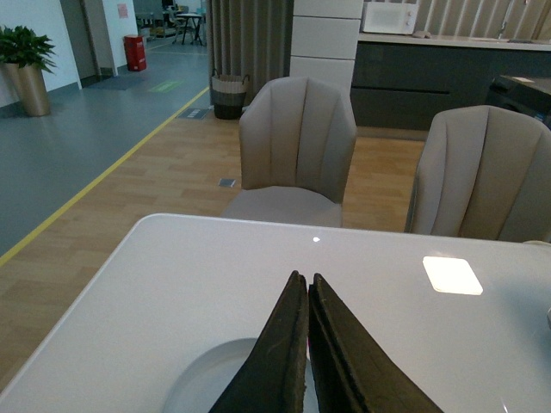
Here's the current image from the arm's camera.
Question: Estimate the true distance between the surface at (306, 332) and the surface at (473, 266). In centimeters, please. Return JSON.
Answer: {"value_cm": 69.9}

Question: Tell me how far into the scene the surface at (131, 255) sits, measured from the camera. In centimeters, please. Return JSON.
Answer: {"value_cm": 66.4}

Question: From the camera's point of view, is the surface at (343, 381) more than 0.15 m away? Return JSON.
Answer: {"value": false}

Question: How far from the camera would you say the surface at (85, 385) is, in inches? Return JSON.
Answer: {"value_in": 17.0}

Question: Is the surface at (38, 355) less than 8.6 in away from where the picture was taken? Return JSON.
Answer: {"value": false}

